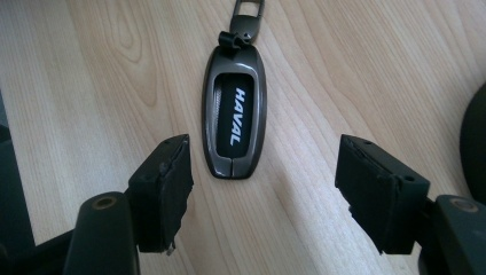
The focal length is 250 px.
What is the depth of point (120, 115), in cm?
17.3
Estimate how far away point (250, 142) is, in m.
0.152
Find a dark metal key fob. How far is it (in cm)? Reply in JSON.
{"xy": [235, 83], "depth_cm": 15.9}
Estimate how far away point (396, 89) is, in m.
0.173
